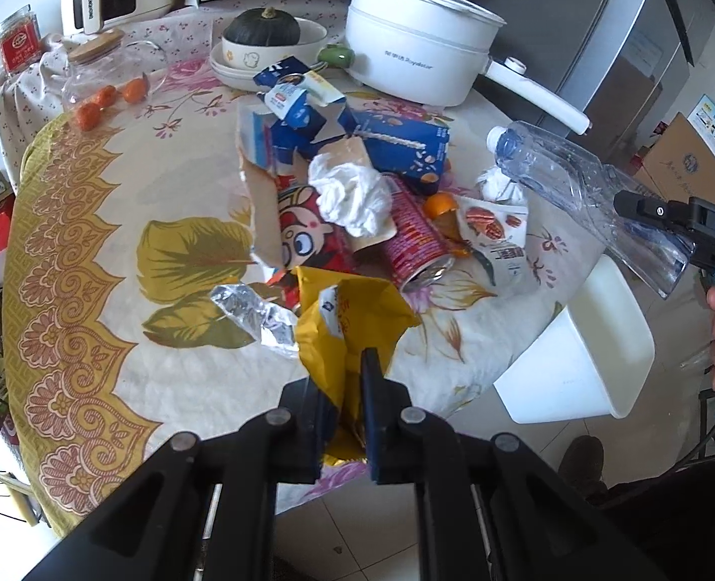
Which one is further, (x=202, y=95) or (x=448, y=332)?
(x=202, y=95)

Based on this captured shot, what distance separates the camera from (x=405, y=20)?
266mm

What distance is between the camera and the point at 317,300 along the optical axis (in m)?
0.113

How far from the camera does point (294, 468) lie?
0.067m

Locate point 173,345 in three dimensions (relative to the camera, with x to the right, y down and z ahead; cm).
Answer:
(-12.8, 4.0, 18.6)

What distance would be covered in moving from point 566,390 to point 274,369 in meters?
0.416

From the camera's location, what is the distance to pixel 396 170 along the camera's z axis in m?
0.253

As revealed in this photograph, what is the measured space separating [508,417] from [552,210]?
1.321 ft

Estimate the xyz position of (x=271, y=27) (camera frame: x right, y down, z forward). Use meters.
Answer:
(-0.103, -0.326, 0.267)

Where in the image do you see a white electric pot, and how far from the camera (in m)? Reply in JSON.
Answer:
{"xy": [418, 39], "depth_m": 0.284}

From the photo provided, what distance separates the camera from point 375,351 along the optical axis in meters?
0.111

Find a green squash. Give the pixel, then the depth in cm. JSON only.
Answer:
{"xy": [265, 32], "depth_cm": 26.7}

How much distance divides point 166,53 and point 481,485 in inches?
24.62

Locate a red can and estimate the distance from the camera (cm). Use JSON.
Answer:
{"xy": [416, 245], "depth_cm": 20.7}

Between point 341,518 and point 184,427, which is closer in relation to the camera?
point 184,427

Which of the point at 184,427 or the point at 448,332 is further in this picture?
the point at 448,332

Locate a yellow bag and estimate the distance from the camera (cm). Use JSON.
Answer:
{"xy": [353, 325], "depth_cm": 13.0}

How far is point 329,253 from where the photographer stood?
0.607ft

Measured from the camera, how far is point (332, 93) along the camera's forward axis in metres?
0.235

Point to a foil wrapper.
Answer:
[258, 313]

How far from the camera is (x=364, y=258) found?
0.234m

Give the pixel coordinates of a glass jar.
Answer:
[102, 75]

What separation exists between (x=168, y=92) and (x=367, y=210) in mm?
389
